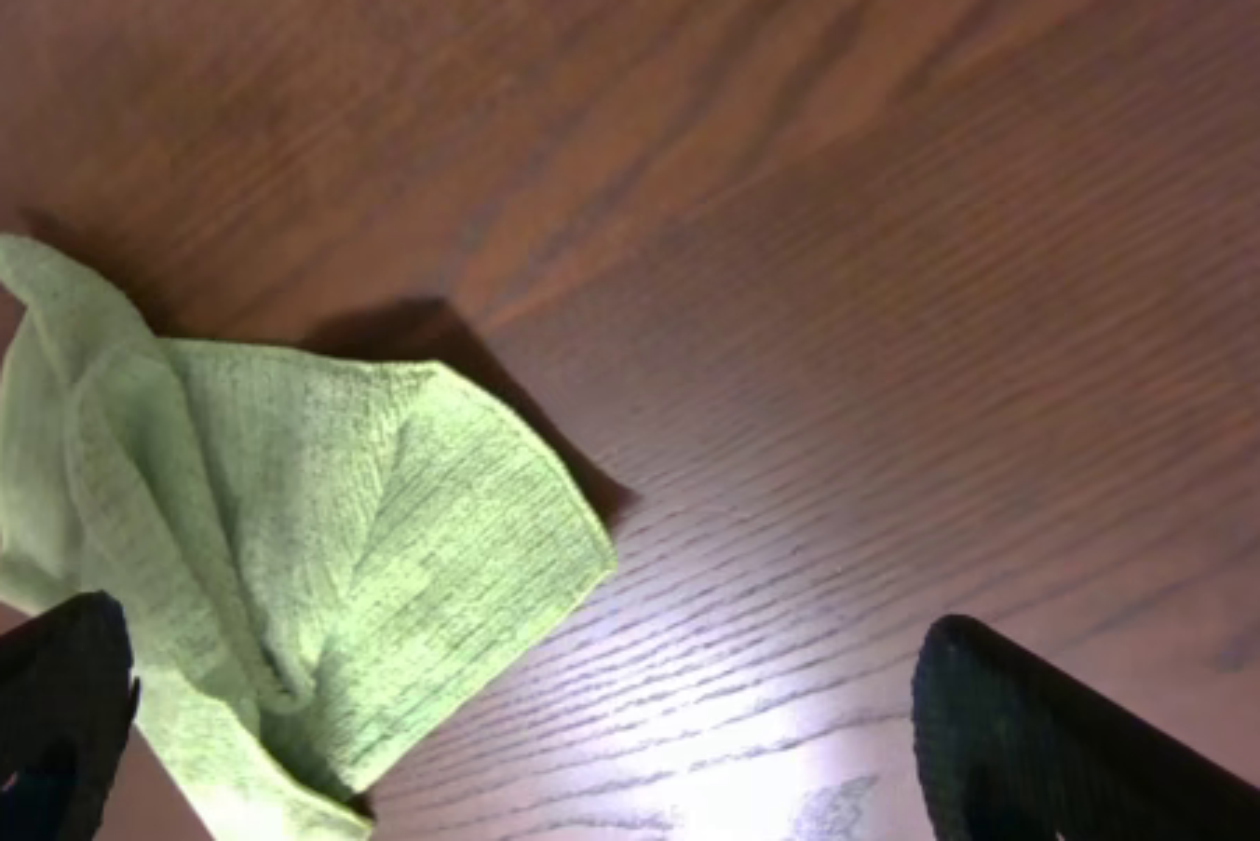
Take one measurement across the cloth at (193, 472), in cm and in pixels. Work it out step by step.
True span ≈ 21.5 cm
Opposite edges: (26, 320), (454, 709)
Span in the image = √((454 - 26)² + (709 - 320)²) = 578 px
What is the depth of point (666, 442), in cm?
28.4
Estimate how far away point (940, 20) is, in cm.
23.9
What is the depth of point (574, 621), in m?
0.306
